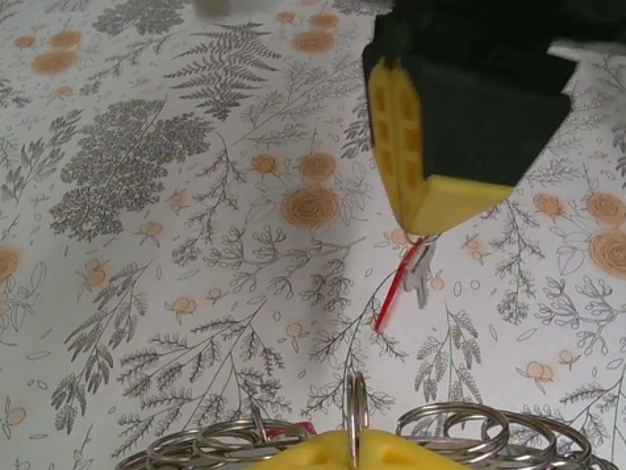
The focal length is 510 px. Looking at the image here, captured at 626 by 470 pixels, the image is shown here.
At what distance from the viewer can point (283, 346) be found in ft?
0.923

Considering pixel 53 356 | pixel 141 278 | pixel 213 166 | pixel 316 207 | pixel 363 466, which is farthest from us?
pixel 213 166

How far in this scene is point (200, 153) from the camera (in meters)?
0.395

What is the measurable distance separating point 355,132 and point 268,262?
14.1 centimetres

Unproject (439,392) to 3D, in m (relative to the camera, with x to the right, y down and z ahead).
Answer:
(0.066, 0.082, 0.258)

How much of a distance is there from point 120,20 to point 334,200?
0.340 m

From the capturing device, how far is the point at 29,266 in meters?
0.330

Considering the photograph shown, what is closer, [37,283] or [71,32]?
[37,283]

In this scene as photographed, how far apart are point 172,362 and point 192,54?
1.045ft

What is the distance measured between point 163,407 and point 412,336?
0.137m

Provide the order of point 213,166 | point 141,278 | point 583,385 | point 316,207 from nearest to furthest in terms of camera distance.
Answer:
point 583,385 → point 141,278 → point 316,207 → point 213,166

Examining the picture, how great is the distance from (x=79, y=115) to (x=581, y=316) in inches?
15.93

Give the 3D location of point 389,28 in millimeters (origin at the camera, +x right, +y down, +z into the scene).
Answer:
(26, -69, 175)

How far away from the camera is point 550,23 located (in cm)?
14.6

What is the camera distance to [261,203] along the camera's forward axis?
0.357 m

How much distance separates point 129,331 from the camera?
11.58 inches

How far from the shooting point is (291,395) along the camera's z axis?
10.31 inches

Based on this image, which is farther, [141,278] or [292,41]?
[292,41]

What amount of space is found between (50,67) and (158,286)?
0.949ft

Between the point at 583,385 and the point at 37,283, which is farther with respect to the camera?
the point at 37,283

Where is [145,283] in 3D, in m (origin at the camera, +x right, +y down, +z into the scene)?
(-0.102, 0.030, 0.316)

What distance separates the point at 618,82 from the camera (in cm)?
43.2

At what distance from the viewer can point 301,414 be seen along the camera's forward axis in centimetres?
25.5
